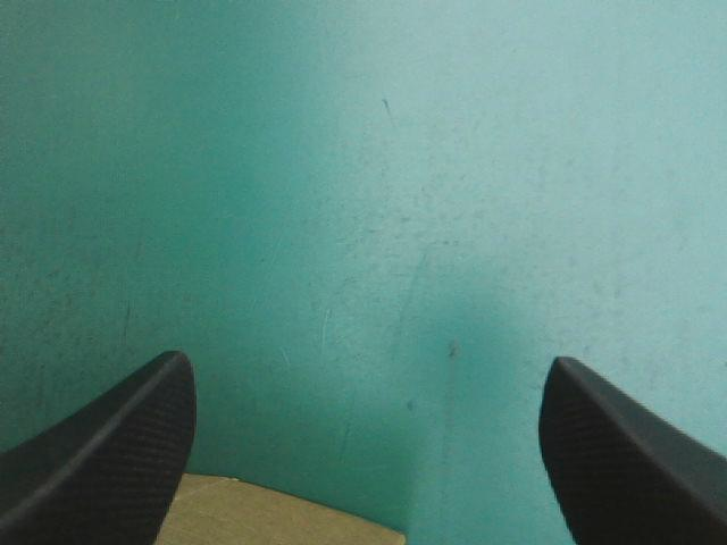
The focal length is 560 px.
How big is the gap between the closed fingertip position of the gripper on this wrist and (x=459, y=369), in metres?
0.191

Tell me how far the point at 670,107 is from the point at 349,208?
18.1cm

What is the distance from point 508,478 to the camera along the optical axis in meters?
0.292

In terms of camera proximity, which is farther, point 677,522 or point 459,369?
point 459,369

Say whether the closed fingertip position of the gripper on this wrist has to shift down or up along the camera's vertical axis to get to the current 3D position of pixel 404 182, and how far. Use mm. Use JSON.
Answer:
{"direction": "up", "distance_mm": 69}

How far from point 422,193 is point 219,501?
0.202 m

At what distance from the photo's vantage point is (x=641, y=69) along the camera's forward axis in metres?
0.306

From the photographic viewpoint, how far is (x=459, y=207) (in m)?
0.314

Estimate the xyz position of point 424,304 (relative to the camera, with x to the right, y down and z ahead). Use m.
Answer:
(0.034, 0.033, 0.311)

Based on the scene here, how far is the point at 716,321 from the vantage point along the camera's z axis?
28.4cm

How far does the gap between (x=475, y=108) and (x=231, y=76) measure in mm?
151

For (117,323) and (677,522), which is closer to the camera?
(677,522)

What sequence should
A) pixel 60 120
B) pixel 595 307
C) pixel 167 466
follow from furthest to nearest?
1. pixel 60 120
2. pixel 595 307
3. pixel 167 466

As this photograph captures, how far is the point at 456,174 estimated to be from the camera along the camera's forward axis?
317 mm

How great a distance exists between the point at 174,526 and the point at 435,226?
21.4 cm

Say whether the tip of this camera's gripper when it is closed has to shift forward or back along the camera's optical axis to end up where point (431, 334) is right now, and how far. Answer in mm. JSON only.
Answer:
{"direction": "forward", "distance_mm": 186}

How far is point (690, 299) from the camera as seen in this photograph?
0.287m

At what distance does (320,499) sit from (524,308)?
0.152m

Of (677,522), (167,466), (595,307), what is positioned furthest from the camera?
(595,307)

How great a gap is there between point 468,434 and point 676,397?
10.4 cm

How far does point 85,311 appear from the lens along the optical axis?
348mm

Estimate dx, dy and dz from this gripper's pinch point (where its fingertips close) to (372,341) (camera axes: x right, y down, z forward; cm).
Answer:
(0.4, 2.1, 19.1)

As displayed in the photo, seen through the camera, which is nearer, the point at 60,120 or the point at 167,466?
the point at 167,466

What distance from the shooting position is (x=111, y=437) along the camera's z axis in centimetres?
8.6

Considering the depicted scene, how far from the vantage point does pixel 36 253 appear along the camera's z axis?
359mm

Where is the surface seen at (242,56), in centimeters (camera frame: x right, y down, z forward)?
(-7.4, -11.8, 34.9)

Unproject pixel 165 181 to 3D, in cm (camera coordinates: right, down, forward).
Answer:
(-12.2, -4.0, 34.9)
